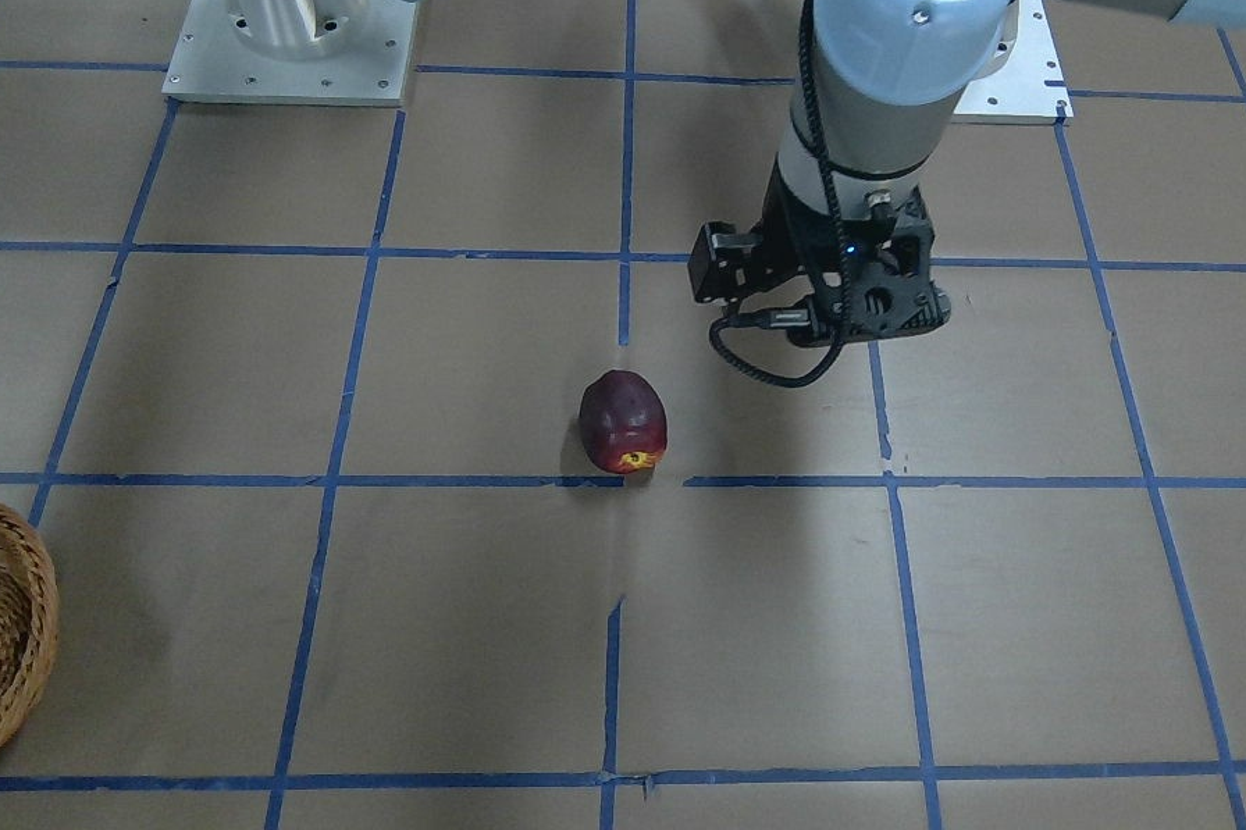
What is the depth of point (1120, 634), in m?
0.806
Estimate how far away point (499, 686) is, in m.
0.765
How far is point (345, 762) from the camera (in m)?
0.731
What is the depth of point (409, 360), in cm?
90.3
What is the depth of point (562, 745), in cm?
74.2
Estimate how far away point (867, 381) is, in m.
0.912
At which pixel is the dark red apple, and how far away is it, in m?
(622, 416), 0.805 m
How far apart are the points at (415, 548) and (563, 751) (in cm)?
21.0
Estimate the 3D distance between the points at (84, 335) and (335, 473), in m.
0.288
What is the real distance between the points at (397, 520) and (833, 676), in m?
0.388
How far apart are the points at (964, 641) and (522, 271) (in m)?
0.528
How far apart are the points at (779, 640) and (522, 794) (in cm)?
23.0
